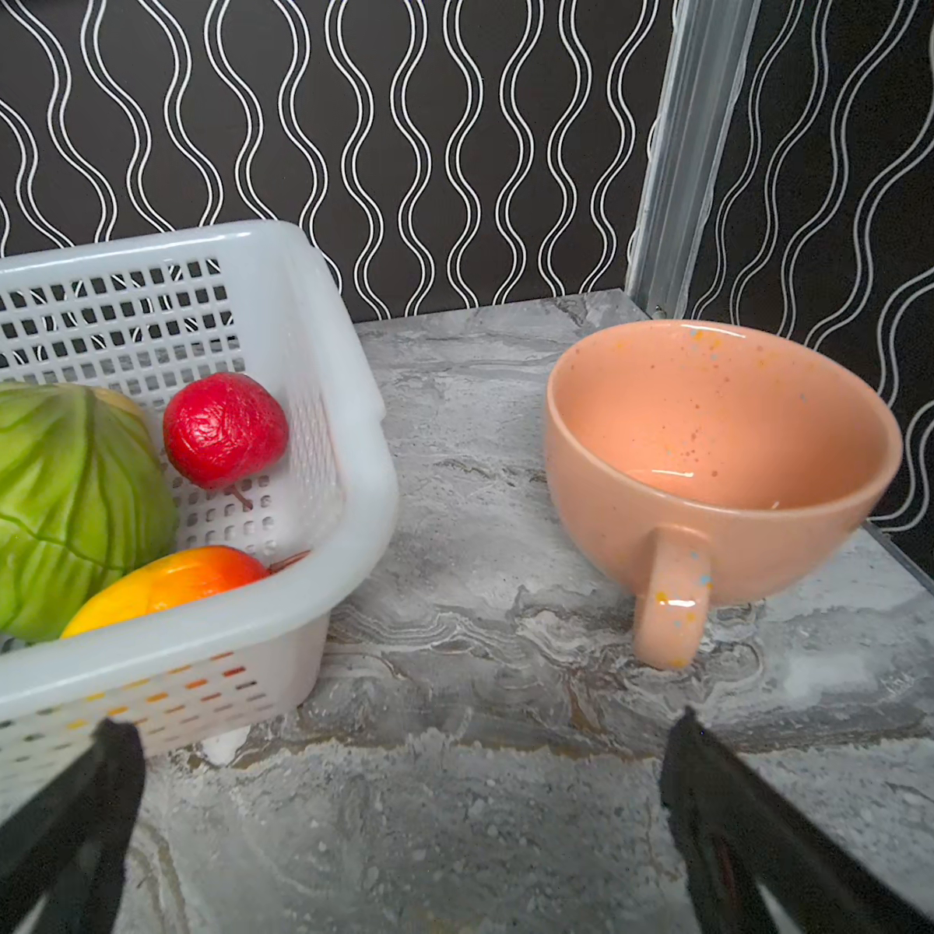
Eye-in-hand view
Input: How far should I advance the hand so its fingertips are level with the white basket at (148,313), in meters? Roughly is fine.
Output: 0.25 meters
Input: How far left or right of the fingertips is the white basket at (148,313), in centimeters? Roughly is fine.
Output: Left 15 centimeters
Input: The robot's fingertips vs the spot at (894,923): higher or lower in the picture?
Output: Higher
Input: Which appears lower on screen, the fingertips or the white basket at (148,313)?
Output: The fingertips
